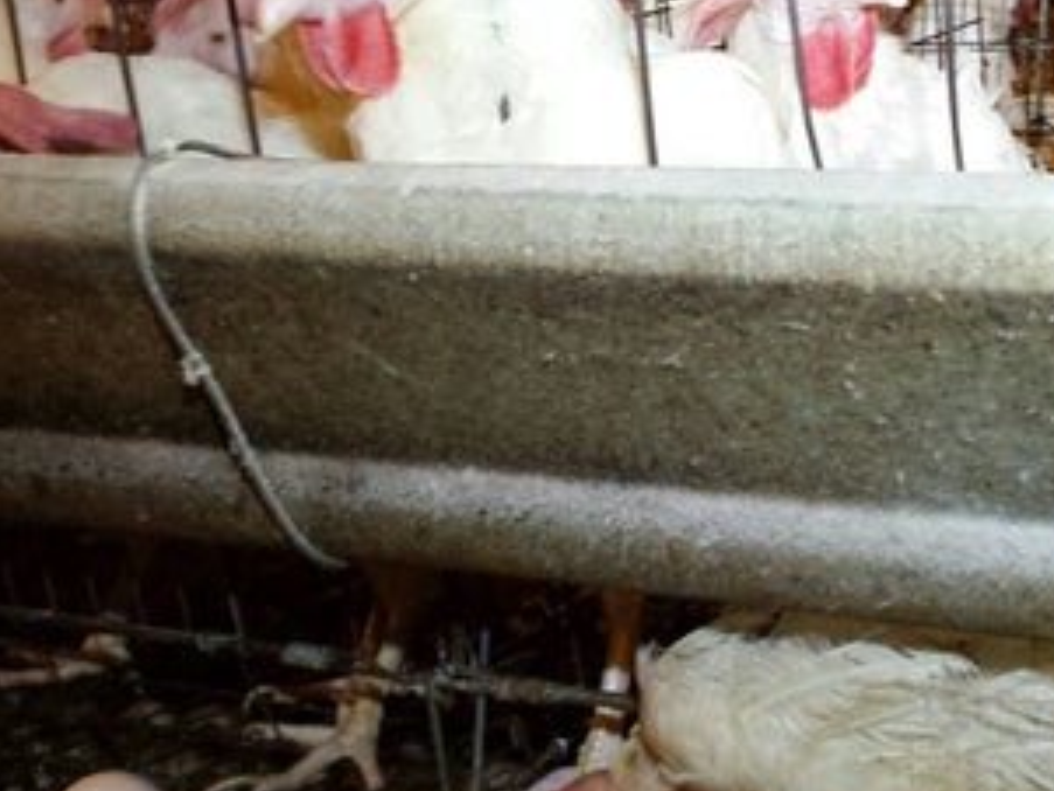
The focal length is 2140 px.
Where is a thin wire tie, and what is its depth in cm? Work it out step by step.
Location: (211, 383)
Endpoints: (134, 169), (330, 572)
Size in pixels = sqrt((330 - 134)**2 + (572 - 169)**2) = 448 px
Physical size ~ 14.6 cm
Distance from the camera = focal length * physical size / size in pixels = 2140 * 14.6 / 448 = 69.7 cm
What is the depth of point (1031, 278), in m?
0.56
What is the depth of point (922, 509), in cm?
63.0
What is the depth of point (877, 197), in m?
0.58
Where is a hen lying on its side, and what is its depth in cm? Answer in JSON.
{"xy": [975, 789], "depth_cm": 77.4}
